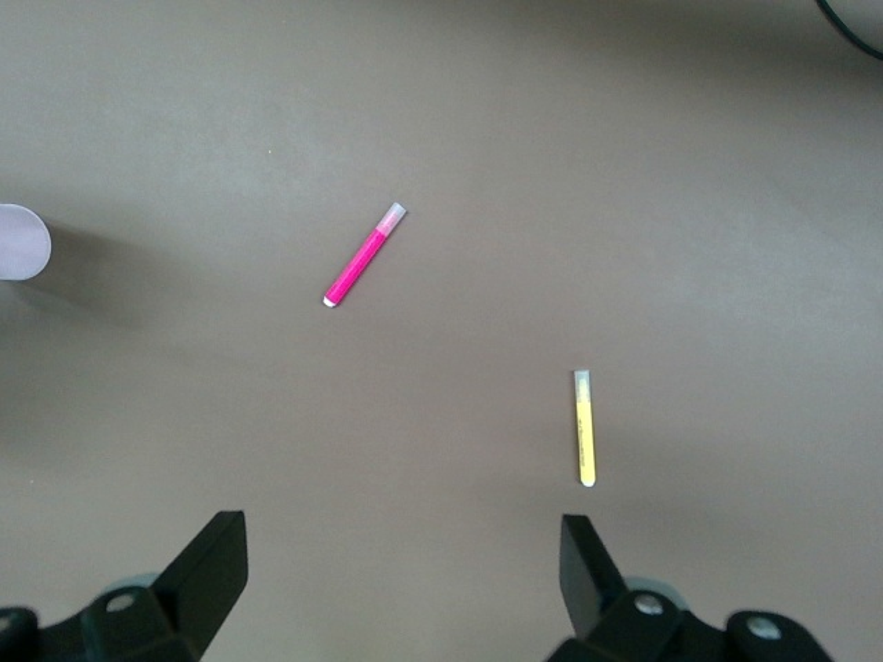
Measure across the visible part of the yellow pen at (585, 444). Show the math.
Real size ≈ 13.2 cm
Opposite edges: (581, 370), (588, 485)
Size in pixels = √((588 - 581)² + (485 - 370)²) = 115 px
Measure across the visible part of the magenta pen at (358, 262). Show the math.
Real size ≈ 13.4 cm
Opposite edges: (327, 306), (400, 206)
Size in pixels = √((400 - 327)² + (306 - 206)²) = 124 px
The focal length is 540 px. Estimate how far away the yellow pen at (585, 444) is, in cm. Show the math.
Distance = focal length × real size / size in pixels = 540 × 13.2 / 115 = 62.0 cm
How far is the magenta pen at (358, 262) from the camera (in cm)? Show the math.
Distance = focal length × real size / size in pixels = 540 × 13.4 / 124 = 58.4 cm
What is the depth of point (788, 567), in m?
0.619
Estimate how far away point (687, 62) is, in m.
0.559
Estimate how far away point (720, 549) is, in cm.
61.7
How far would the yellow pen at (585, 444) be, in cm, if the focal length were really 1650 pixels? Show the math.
Distance = focal length × real size / size in pixels = 1650 × 13.2 / 115 = 189.4 cm
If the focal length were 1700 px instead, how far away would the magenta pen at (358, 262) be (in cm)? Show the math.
Distance = focal length × real size / size in pixels = 1700 × 13.4 / 124 = 183.7 cm
